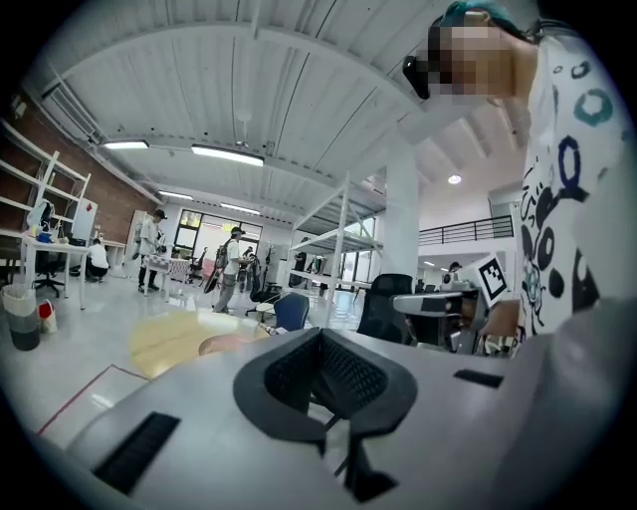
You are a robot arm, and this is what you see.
Q: Who's farther from the camera here, the surface at (302, 299) or the surface at (457, 228)?
A: As for the surface at (302, 299) and the surface at (457, 228), the farther away is the surface at (457, 228).
Q: Let me know the depth of the surface at (181, 276). Use feet.
A: The surface at (181, 276) is at a depth of 8.5 ft.
Q: Estimate the distance between the camera and the surface at (379, 140). Use feet.
A: The distance from the camera to the surface at (379, 140) is 5.6 ft.
Q: Estimate the true distance between the surface at (181, 276) and the surface at (379, 140). Use feet.
A: The Euclidean distance from the surface at (181, 276) to the surface at (379, 140) measures 14.4 ft.
Q: Does the surface at (184, 312) fall at a range of less than 1 ft from the camera? True or false?
A: false
Q: So is the surface at (424, 198) further from the camera than 34 ft, would you say? True or false?
A: false
